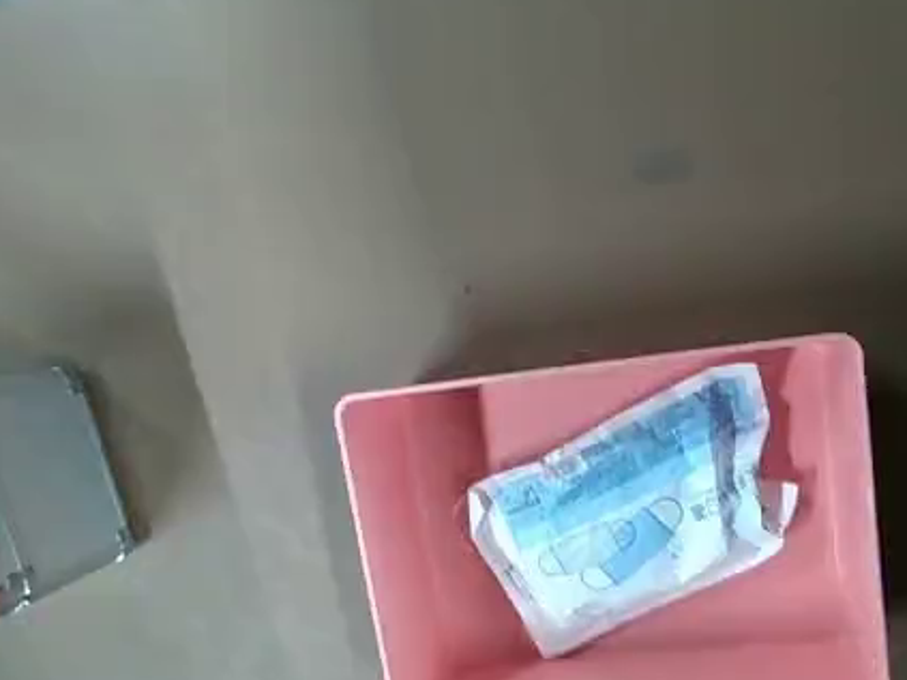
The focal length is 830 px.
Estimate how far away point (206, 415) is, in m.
0.652
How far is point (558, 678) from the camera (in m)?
0.611
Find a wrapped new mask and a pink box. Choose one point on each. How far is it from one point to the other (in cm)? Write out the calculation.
Wrapped new mask: pixel (631, 509), depth ~ 58.2 cm
Pink box: pixel (843, 644), depth ~ 58.8 cm
Offset in the image plane ~ 18.0 cm
Depth offset = 58.8 - 58.2 = 0.6 cm
Total distance = sqrt(offset in the image plane**2 + depth offset**2) = sqrt(18.0**2 + 0.6**2) = 18.0 cm
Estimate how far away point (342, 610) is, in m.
0.664
